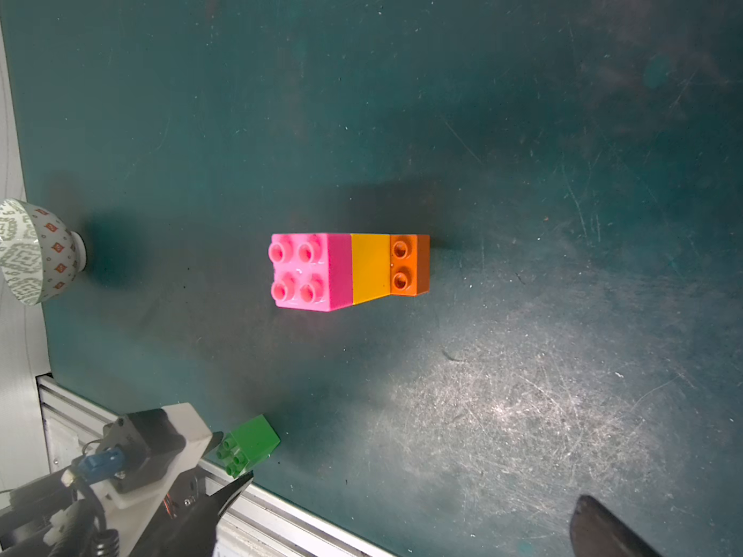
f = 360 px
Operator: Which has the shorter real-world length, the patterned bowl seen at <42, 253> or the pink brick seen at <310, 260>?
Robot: The pink brick
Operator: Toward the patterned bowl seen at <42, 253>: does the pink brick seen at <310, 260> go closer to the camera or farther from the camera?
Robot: Farther
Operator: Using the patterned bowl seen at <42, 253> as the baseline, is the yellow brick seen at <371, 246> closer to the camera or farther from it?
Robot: Closer
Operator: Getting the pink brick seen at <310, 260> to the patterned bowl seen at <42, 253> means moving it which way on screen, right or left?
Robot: Left
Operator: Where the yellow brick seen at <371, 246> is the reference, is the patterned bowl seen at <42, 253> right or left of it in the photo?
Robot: Left
